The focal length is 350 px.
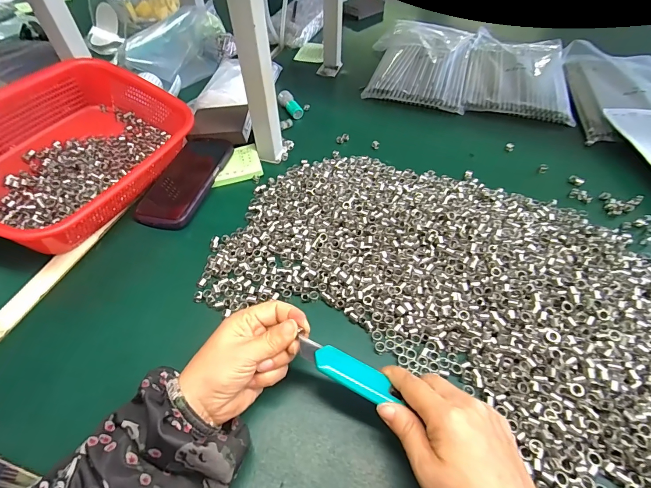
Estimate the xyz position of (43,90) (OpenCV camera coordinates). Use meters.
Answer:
(-0.392, -0.214, 0.484)

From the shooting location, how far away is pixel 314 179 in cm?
47.9

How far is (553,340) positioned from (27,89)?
0.695 meters

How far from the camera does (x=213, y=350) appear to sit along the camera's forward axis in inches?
10.59

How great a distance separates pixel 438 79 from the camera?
67.2 cm

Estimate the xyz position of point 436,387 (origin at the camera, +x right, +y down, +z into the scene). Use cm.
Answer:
(8.4, 10.8, 26.1)

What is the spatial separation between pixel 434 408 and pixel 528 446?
11.6 cm

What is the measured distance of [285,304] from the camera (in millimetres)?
300

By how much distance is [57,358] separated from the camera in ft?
1.101

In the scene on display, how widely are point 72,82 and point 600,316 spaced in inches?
28.63

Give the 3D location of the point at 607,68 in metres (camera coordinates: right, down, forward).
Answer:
(0.564, -0.350, 0.697)

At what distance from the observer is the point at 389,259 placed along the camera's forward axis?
1.263ft

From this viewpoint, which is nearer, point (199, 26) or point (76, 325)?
point (76, 325)

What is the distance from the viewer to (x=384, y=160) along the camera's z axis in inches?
21.57

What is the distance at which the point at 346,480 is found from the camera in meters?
0.278

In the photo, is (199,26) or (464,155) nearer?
(464,155)

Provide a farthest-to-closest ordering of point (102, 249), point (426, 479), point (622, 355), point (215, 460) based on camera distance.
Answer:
point (102, 249) → point (622, 355) → point (215, 460) → point (426, 479)

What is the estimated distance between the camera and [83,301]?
0.384m

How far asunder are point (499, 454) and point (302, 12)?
97.2cm

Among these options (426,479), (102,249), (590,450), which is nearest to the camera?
(426,479)

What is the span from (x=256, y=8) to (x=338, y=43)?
37.2 cm

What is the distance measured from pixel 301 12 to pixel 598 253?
836 mm

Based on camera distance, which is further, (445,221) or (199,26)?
(199,26)
